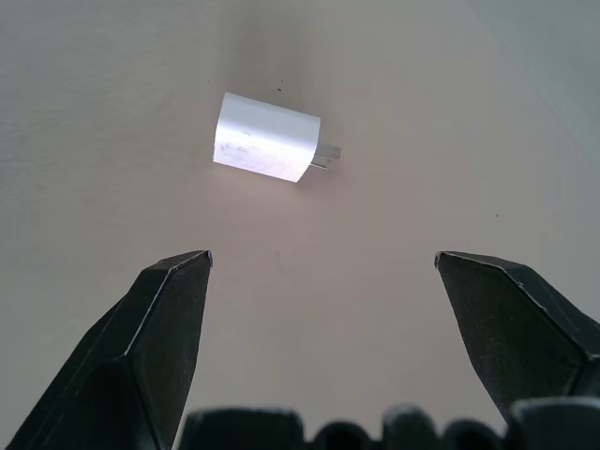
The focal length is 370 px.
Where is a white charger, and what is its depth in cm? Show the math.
Pixel: (261, 138)
Edges: (269, 175), (286, 109)
Size in pixels = sqrt((286 - 269)^2 + (175 - 109)^2) = 68 px
Actual size ≈ 3.4 cm
Distance = focal length * actual size / size in pixels = 370 * 3.4 / 68 = 18.5 cm
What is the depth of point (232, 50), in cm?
22.1
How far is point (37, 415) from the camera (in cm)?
5.5
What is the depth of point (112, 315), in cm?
6.5
